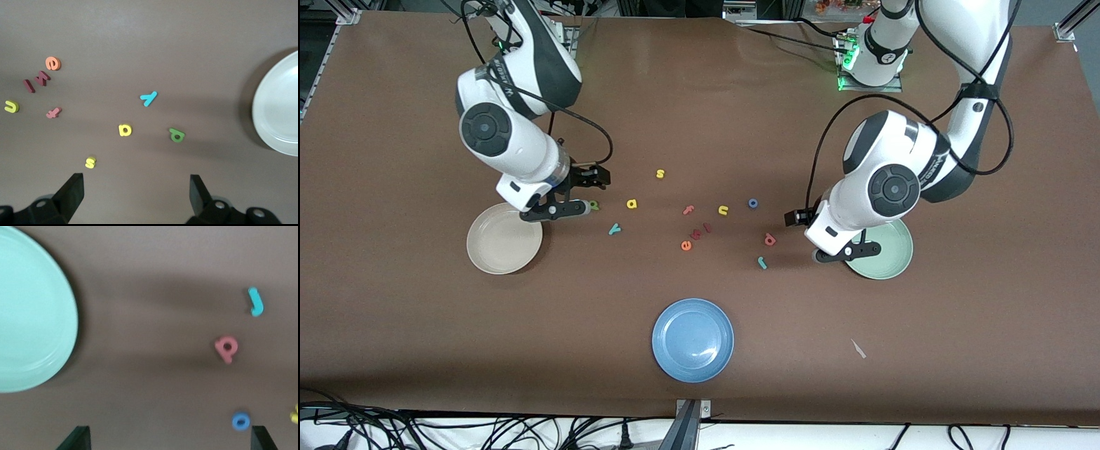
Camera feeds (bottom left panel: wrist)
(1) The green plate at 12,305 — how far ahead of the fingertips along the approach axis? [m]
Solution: In the pointing direction, the distance still to close between the jaws and the green plate at 12,305 is 0.151 meters.
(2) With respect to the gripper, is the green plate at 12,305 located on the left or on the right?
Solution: Aligning the TCP with the green plate at 12,305 requires a shift to the left.
